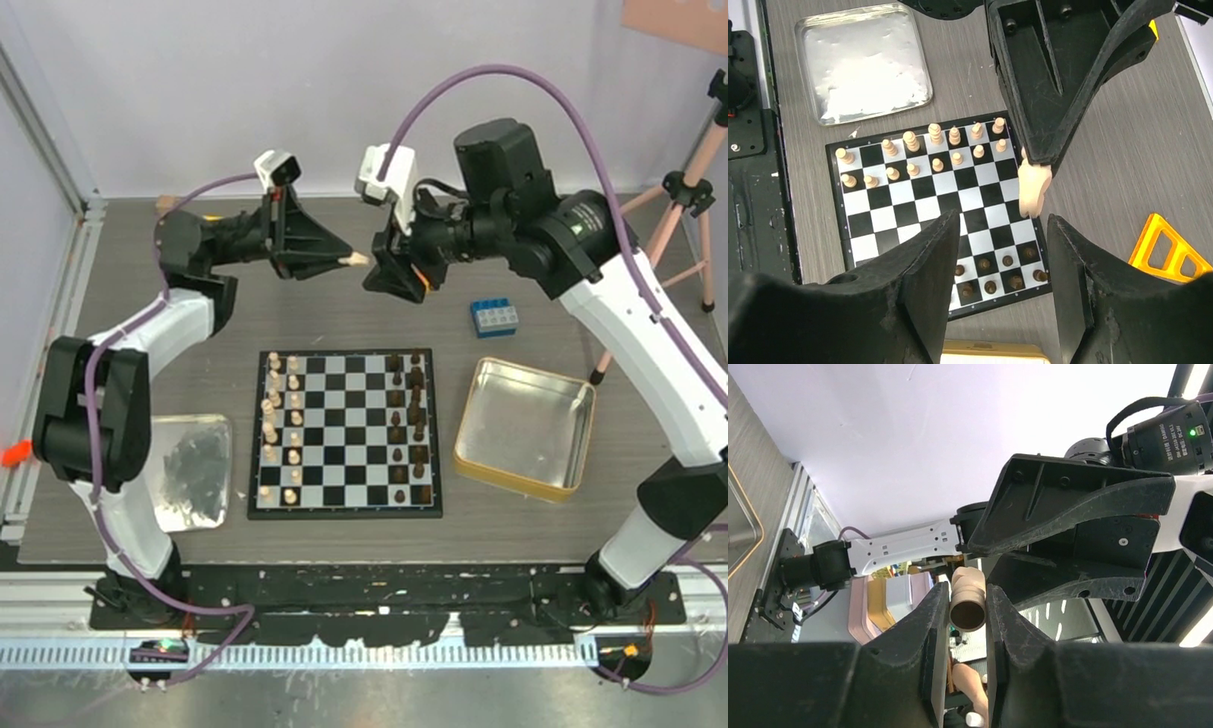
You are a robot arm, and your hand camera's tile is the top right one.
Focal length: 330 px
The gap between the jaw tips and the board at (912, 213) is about 347 millimetres.
